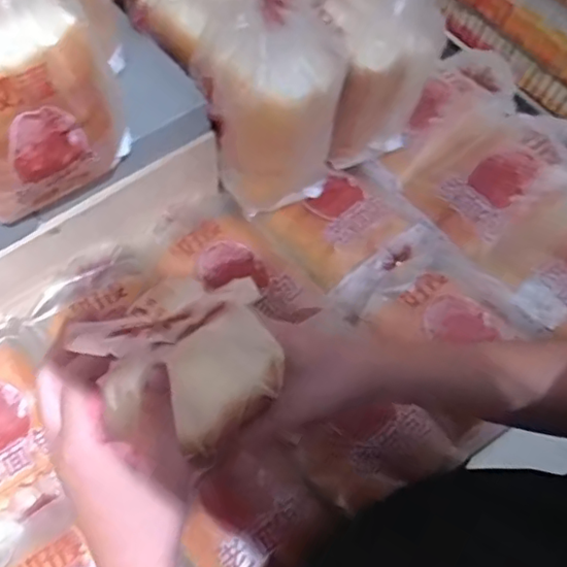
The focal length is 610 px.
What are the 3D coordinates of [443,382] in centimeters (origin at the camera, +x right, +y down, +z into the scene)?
(11.8, 7.5, 47.8)

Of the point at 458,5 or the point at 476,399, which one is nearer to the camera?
the point at 476,399

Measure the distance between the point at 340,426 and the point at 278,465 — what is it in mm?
68

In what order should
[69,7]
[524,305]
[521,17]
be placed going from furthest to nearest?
[521,17], [524,305], [69,7]

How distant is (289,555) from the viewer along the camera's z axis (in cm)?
55.0

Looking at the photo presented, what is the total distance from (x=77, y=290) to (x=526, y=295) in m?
0.47

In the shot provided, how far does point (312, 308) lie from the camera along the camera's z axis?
0.66 meters

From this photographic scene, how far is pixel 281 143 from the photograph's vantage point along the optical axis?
60.6cm

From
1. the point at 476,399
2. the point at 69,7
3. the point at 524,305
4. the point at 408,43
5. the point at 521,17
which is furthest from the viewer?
the point at 521,17

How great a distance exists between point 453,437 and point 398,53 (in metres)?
0.37

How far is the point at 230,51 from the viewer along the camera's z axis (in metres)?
0.56

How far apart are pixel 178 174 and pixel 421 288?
0.29 m

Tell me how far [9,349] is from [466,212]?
514 mm

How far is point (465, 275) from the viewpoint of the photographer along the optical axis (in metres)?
0.67

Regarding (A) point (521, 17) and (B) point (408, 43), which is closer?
(B) point (408, 43)

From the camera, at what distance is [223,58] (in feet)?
1.86

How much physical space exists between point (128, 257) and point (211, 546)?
1.033ft

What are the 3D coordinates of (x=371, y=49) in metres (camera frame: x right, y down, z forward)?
(0.081, -0.223, 0.602)

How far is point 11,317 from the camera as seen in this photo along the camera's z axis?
24.30 inches

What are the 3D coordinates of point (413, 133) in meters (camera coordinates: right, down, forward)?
(0.152, -0.178, 0.757)

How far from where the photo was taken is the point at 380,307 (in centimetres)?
65.0

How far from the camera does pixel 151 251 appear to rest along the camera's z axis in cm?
67.3

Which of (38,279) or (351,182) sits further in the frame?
(351,182)
